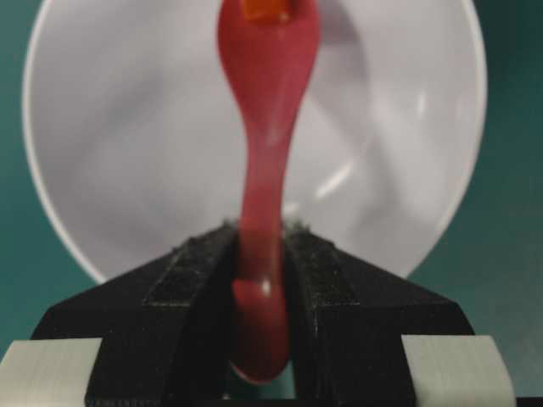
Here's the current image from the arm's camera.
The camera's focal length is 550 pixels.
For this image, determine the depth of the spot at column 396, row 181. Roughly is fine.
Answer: That's 20 centimetres.
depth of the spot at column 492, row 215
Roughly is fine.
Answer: Approximately 22 centimetres.
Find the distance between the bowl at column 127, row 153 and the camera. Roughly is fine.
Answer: 23 centimetres from the camera.
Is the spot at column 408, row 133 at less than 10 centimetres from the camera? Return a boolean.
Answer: False
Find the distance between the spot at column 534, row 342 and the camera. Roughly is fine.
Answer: The camera is 22 centimetres from the spot at column 534, row 342.
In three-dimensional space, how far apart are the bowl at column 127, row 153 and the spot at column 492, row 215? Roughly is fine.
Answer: That's roughly 15 centimetres.
